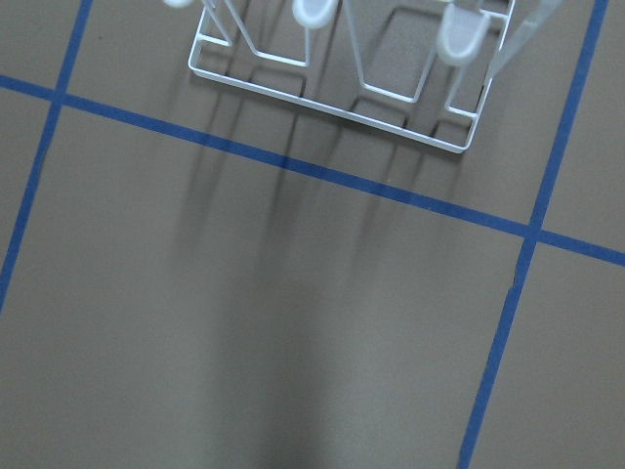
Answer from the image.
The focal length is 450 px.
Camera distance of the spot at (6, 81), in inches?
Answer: Around 14.9 in.
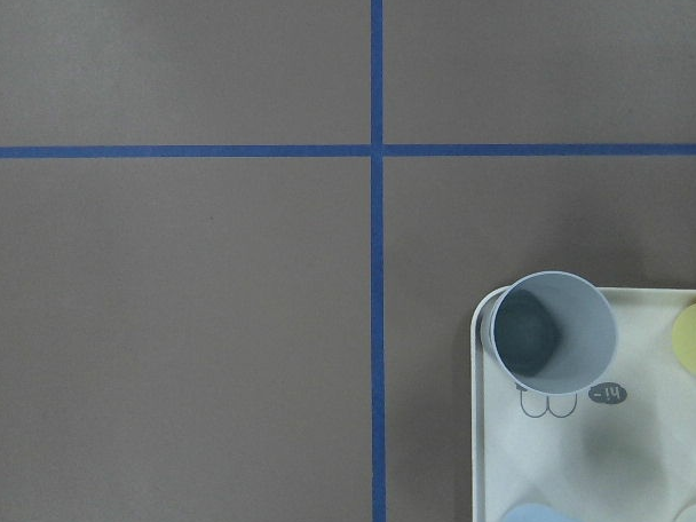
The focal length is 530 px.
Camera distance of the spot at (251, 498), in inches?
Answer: Around 15.8 in.
